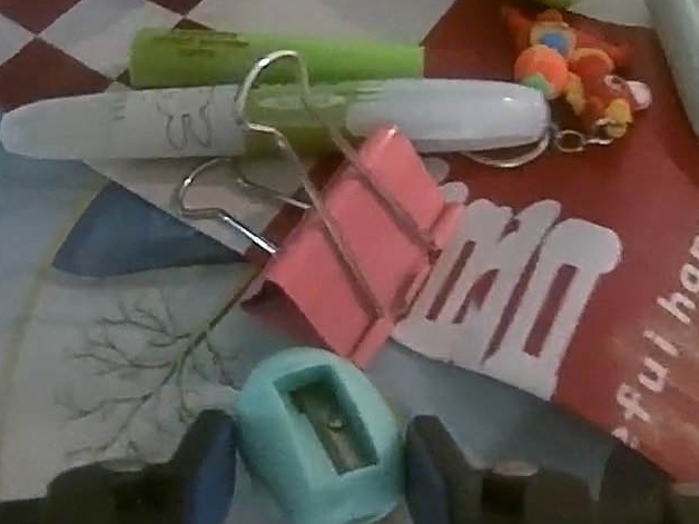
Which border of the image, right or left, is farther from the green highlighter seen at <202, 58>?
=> right
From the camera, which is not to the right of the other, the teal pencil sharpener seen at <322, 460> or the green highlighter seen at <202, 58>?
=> the green highlighter
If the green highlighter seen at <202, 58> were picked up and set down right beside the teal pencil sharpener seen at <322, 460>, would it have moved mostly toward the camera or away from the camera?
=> toward the camera
